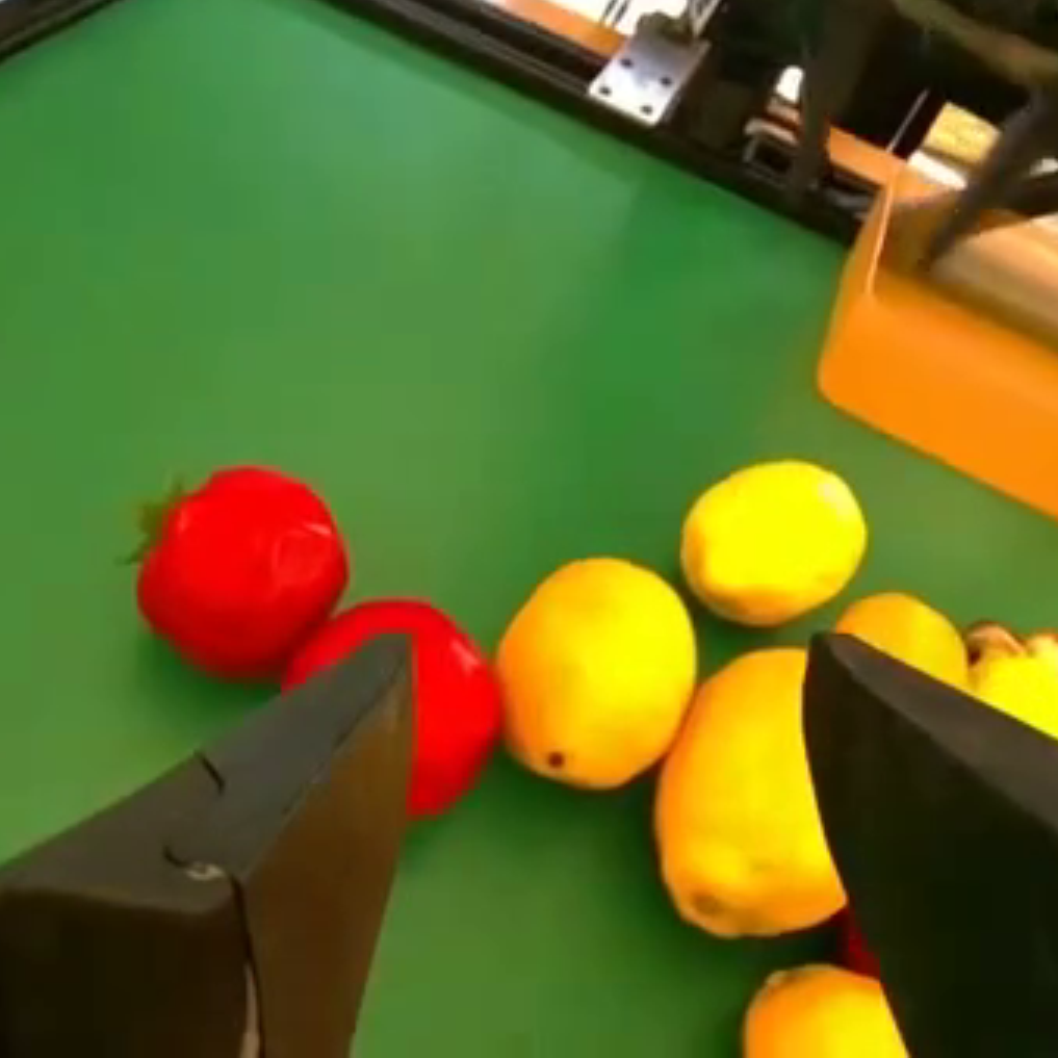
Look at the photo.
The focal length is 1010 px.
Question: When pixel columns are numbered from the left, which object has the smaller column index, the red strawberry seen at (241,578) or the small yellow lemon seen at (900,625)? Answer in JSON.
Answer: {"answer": "the red strawberry"}

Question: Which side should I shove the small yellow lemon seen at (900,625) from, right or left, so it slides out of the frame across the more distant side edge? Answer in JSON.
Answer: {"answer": "right"}

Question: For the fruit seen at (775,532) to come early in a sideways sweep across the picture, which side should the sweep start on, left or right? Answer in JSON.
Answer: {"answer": "right"}

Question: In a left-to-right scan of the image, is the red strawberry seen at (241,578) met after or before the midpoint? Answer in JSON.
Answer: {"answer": "before"}

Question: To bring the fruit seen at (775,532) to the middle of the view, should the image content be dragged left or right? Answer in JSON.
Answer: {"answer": "left"}

